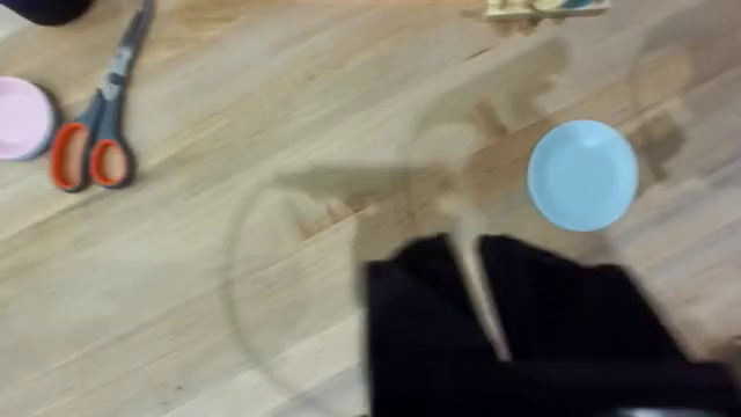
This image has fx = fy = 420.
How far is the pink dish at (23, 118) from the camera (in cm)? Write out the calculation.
Actual size ≈ 7.5 cm
Edges: (27, 81), (27, 159)
Apparent size = 159 − 81 = 78 px
Distance from the camera = focal length × actual size / apparent size = 420 × 7.5 / 78 = 40.4 cm
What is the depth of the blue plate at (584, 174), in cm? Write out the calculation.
Actual size ≈ 11.7 cm
Edges: (527, 176), (638, 176)
Apparent size = 638 − 527 = 111 px
Distance from the camera = focal length × actual size / apparent size = 420 × 11.7 / 111 = 44.3 cm
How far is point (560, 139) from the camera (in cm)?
43.6
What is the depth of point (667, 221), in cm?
44.5
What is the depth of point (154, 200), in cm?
42.5
